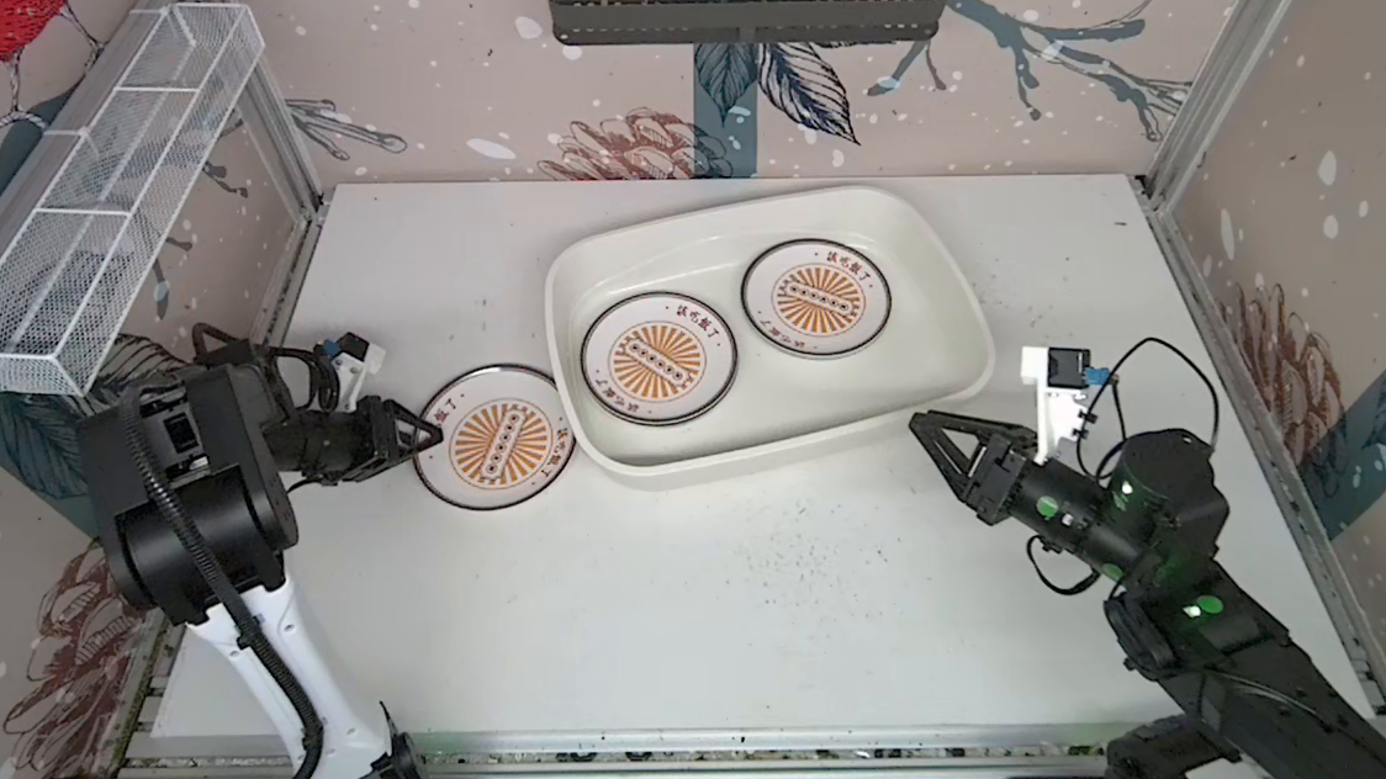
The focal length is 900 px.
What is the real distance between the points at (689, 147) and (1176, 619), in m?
0.82
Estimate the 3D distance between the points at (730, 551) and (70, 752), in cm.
62.6
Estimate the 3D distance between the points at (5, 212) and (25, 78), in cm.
13.6
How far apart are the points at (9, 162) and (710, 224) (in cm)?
68.2
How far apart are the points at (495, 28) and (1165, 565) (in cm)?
88.8
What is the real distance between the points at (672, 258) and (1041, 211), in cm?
51.0
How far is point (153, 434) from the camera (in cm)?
58.0
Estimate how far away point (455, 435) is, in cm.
99.2
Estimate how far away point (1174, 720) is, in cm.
68.5
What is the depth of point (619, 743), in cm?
81.4
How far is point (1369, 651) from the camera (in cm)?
89.1
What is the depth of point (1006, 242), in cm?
118.7
